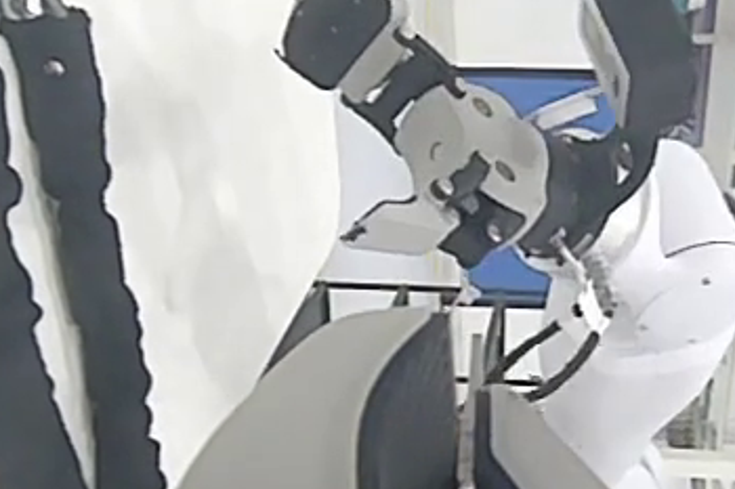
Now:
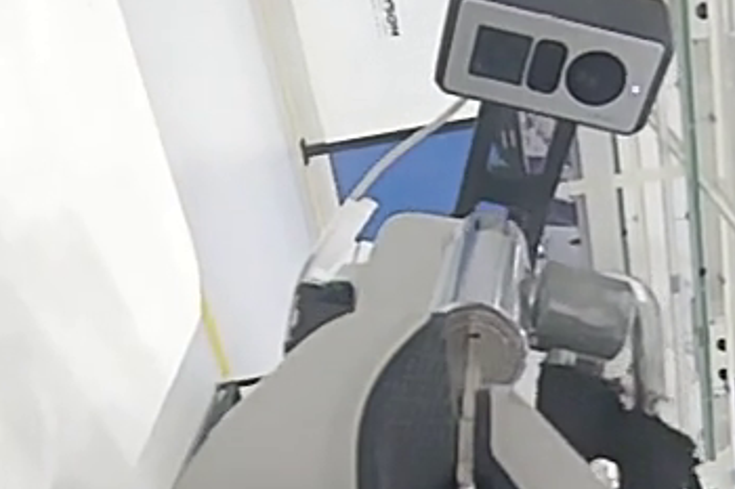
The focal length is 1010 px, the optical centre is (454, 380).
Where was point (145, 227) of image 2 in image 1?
[305, 165]
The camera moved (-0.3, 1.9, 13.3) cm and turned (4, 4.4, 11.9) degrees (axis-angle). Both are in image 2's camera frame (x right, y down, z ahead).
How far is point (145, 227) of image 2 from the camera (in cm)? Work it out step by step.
In image 1: (305, 165)
Lens distortion: small
Corrected for the turn = (305, 165) rotated by (-4, -4.4, -11.9) degrees = (193, 278)
Shift in y = 278 - 227 = 51 px
Pixels from centre = 278 - 380 = -102 px
Depth = (focal length * move down - pixels from centre * move ahead) / shift = (1010 * 1.9 - (-102) * 13.3) / 51 = (1919 - (-1356.6)) / 51 = 3275.6 / 51 = 64.2 cm
